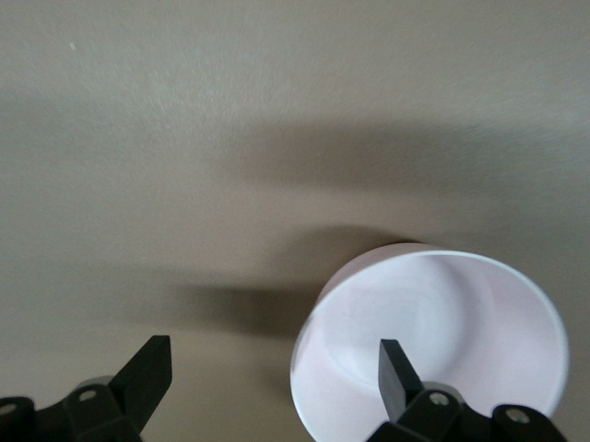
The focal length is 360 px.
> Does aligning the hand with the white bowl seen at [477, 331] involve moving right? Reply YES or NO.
YES
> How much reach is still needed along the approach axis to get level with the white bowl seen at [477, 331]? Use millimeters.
21 mm
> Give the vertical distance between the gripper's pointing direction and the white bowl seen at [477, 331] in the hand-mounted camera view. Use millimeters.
Up 5 mm
